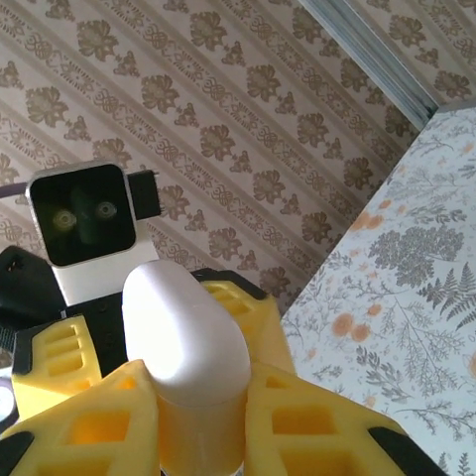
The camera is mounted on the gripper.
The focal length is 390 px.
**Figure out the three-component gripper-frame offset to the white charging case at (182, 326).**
Looks like 0.004 metres to the left, 0.021 metres up and 0.004 metres back.

